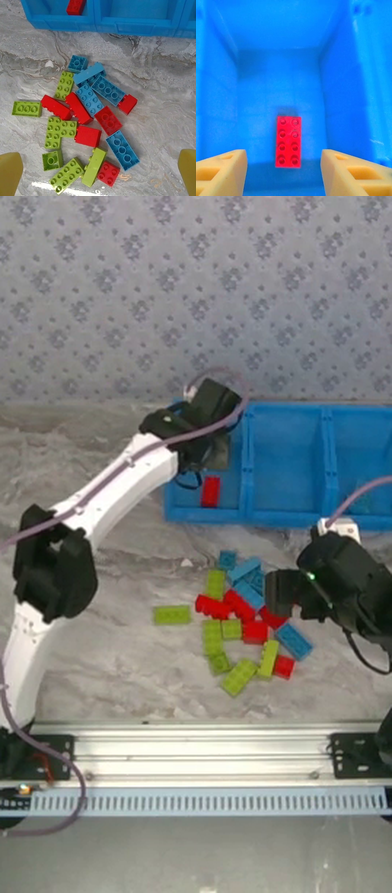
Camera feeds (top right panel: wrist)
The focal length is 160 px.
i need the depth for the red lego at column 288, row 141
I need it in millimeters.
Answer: 202
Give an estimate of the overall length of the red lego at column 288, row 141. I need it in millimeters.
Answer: 64
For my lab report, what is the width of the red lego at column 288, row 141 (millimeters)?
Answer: 31
